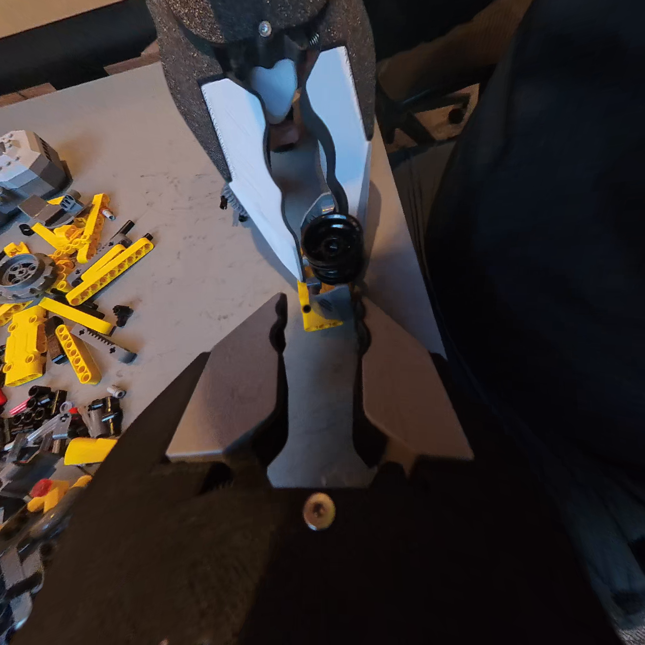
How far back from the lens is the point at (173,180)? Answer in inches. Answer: 9.6in.
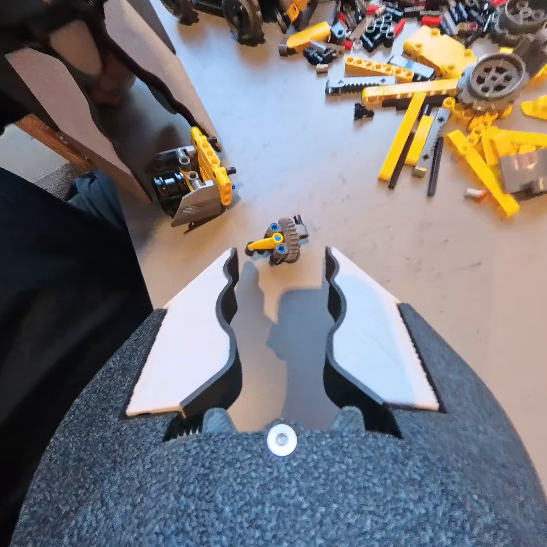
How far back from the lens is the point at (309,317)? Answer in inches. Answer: 6.9in.
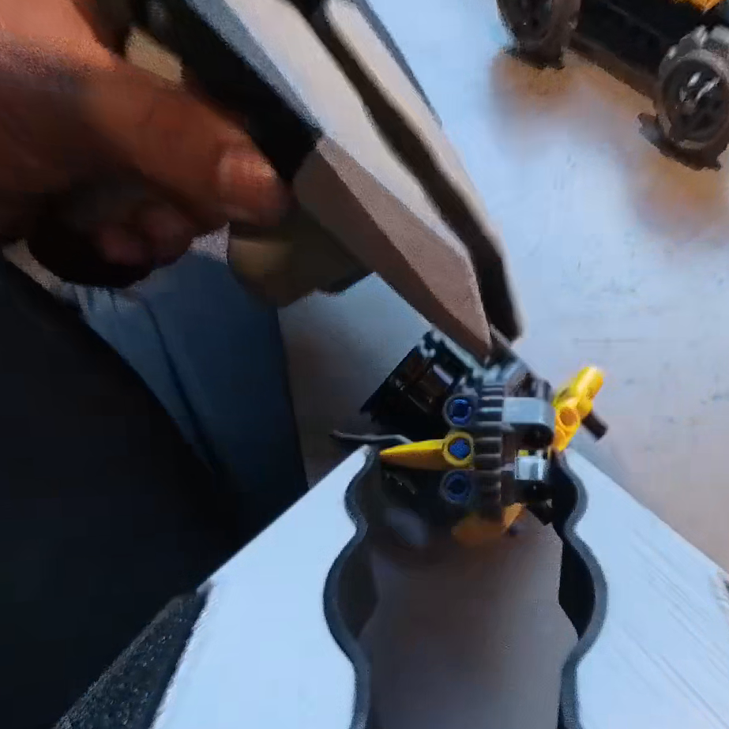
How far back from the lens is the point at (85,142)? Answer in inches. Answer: 7.4in.
